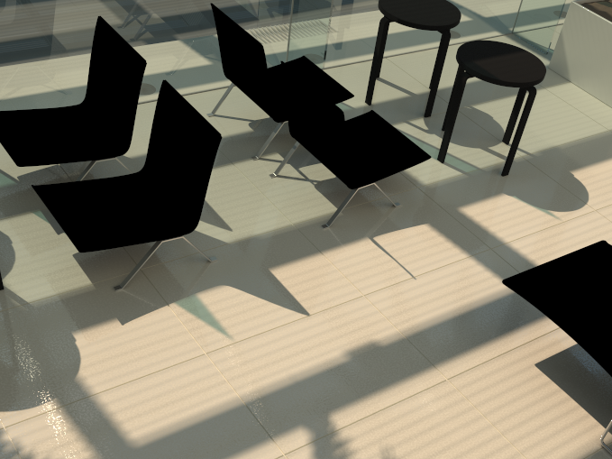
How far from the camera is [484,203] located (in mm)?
6029

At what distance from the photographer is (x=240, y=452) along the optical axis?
12.7 ft

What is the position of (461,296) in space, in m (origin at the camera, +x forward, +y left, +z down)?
(5.10, -1.01, 0.43)

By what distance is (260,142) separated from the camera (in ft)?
20.8

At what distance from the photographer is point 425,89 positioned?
741cm

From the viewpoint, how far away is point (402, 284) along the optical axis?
513cm

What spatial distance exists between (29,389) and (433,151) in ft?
12.4

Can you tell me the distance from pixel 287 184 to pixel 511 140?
7.06 ft

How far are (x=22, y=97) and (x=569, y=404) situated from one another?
4330 millimetres

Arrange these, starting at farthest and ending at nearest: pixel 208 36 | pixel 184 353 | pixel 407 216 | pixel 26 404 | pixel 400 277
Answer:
pixel 208 36 → pixel 407 216 → pixel 400 277 → pixel 184 353 → pixel 26 404

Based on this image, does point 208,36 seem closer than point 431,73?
Yes

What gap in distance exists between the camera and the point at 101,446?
381 centimetres

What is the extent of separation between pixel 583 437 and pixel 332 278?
1.83 m

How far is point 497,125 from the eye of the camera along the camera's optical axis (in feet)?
23.1

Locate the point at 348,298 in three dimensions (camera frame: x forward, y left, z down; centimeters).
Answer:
(495, -27, 43)

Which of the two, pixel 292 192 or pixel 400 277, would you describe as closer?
pixel 400 277

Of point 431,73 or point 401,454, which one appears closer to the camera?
point 401,454

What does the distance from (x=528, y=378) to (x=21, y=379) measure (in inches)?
113

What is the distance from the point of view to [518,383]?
4.51 metres

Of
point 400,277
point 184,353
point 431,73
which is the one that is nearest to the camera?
point 184,353

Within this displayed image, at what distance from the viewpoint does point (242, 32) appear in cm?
580

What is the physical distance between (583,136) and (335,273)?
3.16 metres

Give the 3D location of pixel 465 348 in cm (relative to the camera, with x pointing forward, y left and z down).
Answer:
(470, -97, 71)
